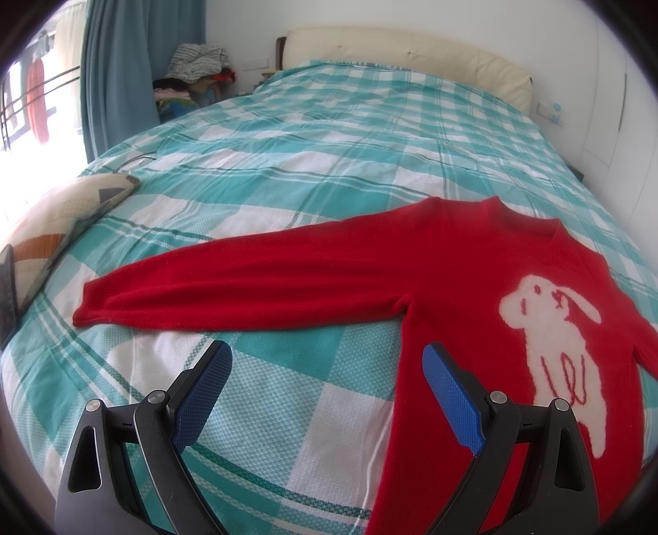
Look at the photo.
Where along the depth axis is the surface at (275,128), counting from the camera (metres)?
0.537
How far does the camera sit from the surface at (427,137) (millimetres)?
578
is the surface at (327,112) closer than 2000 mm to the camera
yes
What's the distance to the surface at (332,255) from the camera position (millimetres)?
224
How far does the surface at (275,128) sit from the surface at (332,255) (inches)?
18.8
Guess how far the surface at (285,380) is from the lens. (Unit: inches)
5.8
